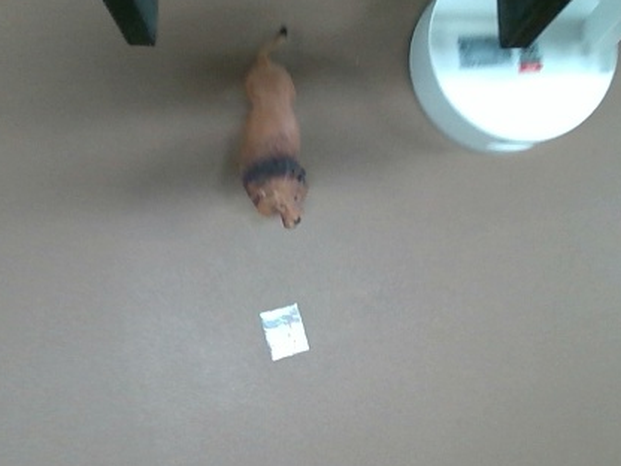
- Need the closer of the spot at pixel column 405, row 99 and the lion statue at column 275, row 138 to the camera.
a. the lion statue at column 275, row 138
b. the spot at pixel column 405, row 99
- a.
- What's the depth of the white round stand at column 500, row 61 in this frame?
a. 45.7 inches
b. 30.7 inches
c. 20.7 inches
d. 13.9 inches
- d.
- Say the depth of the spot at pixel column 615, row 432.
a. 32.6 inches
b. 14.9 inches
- b.
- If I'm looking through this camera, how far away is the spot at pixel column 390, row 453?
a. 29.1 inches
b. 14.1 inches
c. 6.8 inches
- b.
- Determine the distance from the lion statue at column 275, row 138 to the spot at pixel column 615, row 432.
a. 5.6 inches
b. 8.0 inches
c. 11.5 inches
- c.
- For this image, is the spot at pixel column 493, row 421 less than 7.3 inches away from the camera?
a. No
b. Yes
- a.
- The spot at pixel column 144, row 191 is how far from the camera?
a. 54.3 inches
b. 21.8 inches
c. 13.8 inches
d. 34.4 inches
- c.
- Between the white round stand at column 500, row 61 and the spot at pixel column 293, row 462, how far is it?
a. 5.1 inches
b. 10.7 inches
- b.
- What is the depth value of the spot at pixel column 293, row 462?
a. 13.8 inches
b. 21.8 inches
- a.
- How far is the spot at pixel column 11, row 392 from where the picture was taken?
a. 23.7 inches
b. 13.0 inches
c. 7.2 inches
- b.
